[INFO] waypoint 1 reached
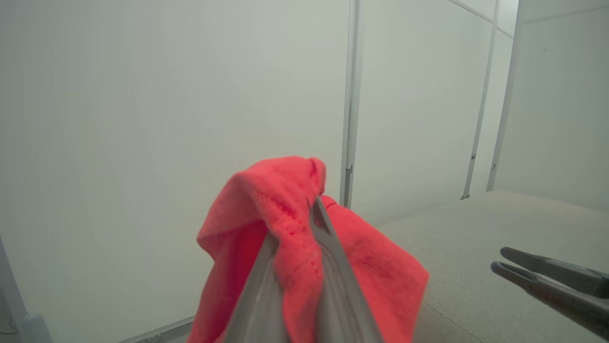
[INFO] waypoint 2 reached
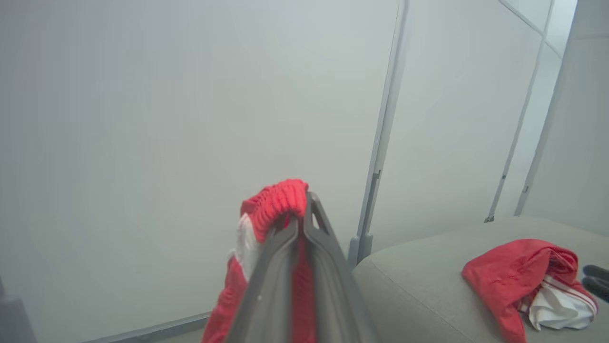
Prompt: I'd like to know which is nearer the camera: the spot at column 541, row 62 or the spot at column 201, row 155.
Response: The spot at column 201, row 155

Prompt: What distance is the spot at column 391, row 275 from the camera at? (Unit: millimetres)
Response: 523 millimeters

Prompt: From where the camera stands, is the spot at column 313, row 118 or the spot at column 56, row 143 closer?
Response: The spot at column 56, row 143

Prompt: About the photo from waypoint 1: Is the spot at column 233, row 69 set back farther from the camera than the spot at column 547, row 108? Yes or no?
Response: No

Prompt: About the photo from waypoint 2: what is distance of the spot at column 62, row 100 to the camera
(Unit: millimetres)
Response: 403 millimeters

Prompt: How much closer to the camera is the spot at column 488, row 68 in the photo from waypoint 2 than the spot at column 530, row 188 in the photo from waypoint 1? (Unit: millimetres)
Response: 267 millimeters

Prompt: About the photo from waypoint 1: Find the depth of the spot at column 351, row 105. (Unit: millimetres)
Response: 870 millimeters

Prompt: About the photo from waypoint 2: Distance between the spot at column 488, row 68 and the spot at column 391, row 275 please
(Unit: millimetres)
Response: 963 millimeters

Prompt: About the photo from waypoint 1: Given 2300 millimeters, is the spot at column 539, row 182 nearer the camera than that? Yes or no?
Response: Yes

